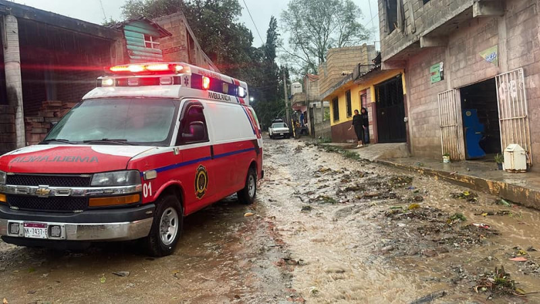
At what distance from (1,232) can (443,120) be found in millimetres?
10426

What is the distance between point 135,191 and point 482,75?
832cm

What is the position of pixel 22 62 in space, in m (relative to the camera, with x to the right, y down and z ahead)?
(-8.23, -2.98, 11.94)

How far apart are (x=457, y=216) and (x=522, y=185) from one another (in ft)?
4.73

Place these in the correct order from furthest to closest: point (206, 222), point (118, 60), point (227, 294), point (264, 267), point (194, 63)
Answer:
point (194, 63) > point (118, 60) > point (206, 222) > point (264, 267) > point (227, 294)

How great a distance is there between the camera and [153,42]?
49.2ft

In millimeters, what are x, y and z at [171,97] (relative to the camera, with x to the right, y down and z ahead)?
(-1267, -701, 4629)

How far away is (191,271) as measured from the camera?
3.74 m

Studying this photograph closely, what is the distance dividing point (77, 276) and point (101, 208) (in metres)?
0.77

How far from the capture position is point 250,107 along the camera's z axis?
752cm

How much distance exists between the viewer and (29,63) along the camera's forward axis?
39.5 ft

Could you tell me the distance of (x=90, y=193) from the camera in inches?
136

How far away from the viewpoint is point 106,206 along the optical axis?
3510 mm

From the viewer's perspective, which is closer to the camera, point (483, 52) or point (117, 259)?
point (117, 259)

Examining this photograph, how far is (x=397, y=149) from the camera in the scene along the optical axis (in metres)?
13.1

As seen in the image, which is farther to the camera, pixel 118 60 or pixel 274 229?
pixel 118 60

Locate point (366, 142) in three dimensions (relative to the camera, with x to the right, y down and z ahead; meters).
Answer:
(4.63, -0.47, 17.28)

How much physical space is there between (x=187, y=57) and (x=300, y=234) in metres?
14.0

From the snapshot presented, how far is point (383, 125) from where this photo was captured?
53.0ft

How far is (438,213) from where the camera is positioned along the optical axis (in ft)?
18.0

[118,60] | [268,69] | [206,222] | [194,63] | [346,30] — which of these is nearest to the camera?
[206,222]

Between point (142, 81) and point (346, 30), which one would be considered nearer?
point (142, 81)

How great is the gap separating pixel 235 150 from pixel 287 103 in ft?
124
